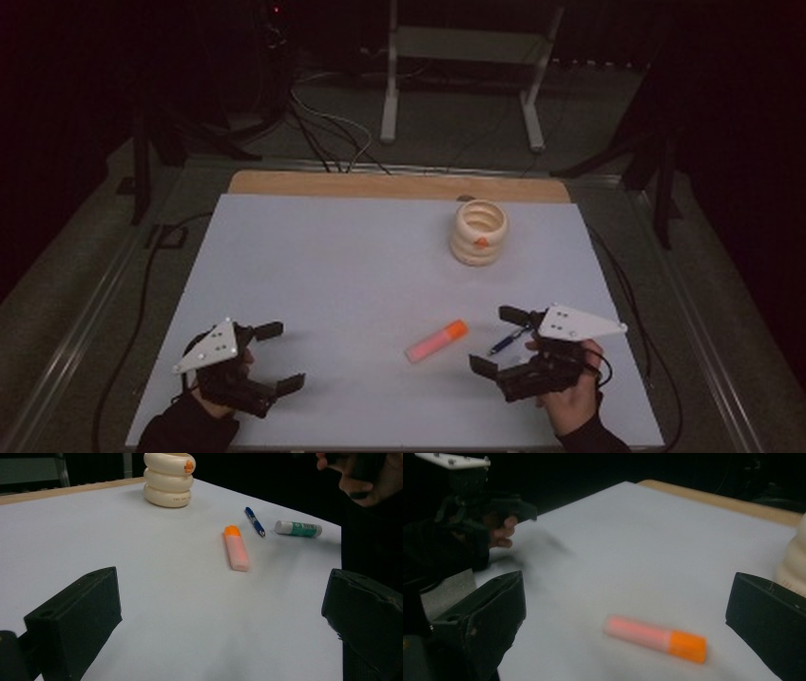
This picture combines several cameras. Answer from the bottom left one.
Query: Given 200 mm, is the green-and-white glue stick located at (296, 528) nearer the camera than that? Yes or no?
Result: No.
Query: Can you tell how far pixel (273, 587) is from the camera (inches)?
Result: 10.6 in.
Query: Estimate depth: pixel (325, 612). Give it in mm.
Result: 84 mm.
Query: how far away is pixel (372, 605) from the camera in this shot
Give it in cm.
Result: 6.4 cm.
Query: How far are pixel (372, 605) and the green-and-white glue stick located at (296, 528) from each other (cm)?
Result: 38.6 cm.
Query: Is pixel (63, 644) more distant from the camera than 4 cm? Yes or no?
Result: Yes.
